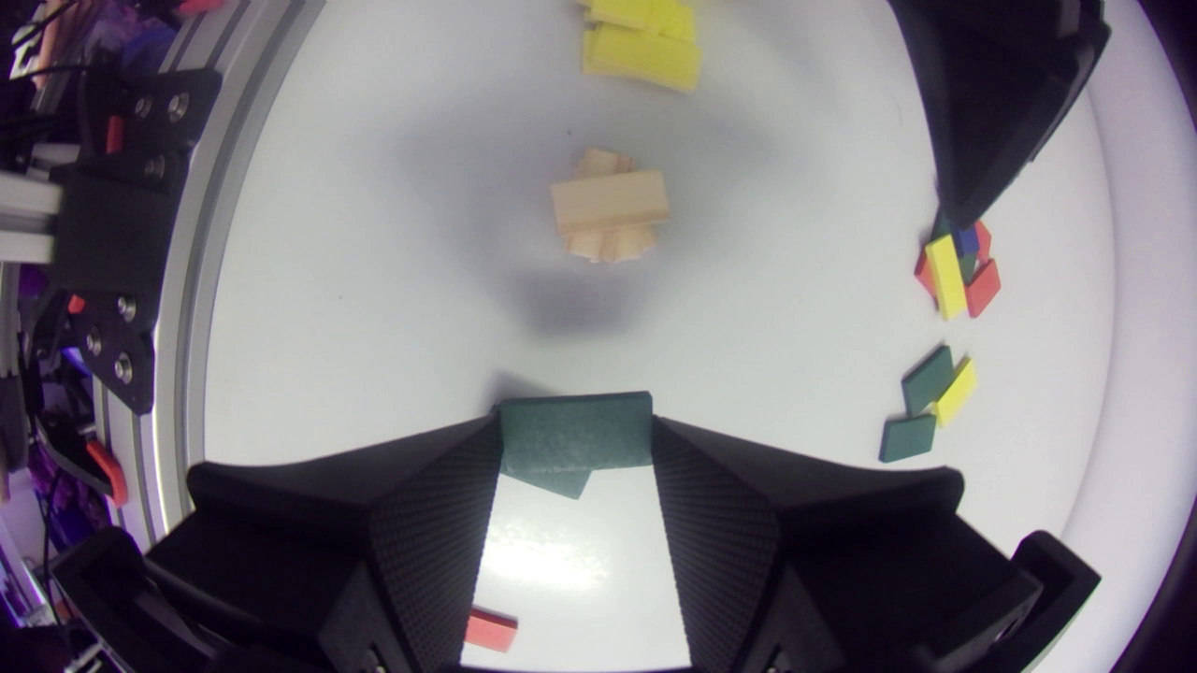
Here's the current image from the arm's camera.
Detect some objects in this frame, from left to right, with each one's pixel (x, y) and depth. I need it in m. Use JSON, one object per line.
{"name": "red block", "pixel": [485, 630], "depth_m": 0.160}
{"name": "light wooden block", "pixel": [587, 245], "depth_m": 0.148}
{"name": "light wooden block", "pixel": [638, 198], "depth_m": 0.145}
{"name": "yellow block", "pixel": [666, 62], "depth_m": 0.144}
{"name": "yellow block", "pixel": [681, 26], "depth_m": 0.149}

